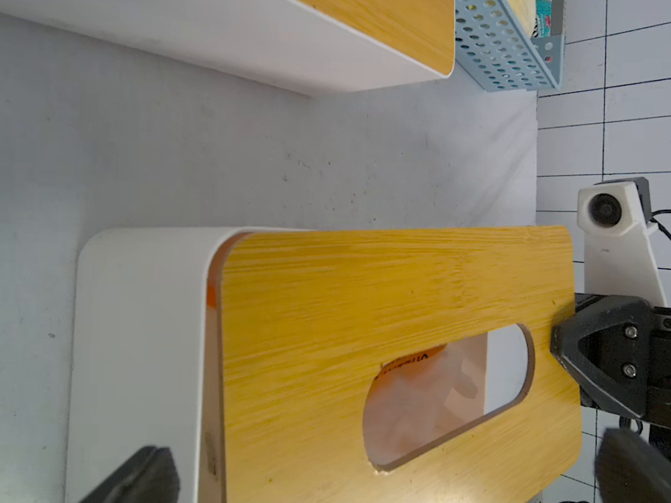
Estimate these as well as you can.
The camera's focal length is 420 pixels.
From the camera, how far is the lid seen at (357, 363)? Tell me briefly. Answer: Relative to the camera, the lid seen at (357, 363) sits at a depth of 14.2 centimeters.
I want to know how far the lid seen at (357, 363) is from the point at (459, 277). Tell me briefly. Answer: The distance separating the lid seen at (357, 363) and the point at (459, 277) is roughly 6.2 centimeters.
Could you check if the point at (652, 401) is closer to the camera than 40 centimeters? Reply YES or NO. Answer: YES
